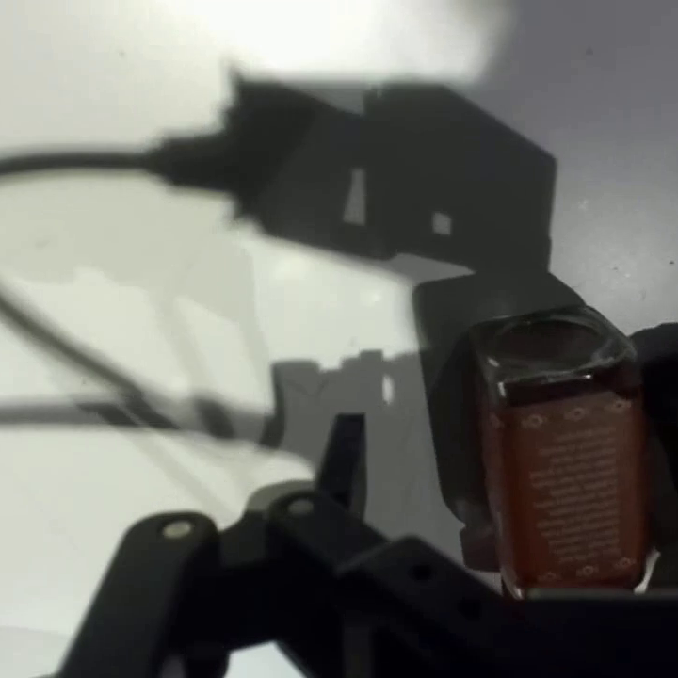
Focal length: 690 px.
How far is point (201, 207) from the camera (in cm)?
19.8
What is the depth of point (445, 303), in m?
0.218
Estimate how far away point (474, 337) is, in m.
0.213
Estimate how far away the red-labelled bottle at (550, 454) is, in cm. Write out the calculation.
Actual span ≈ 4.7 cm
Edge pixels: (482, 465), (646, 440)
Span in pixels = sqrt((646 - 482)^2 + (465 - 440)^2) = 166 px
Distance = focal length * actual span / span in pixels = 690 * 4.7 / 166 = 19.5 cm
